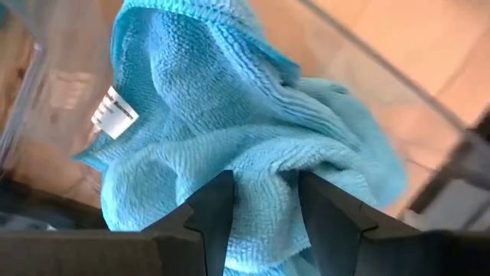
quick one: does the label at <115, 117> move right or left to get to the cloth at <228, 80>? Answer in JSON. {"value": "right"}
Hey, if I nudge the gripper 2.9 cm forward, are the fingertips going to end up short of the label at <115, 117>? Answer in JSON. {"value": true}
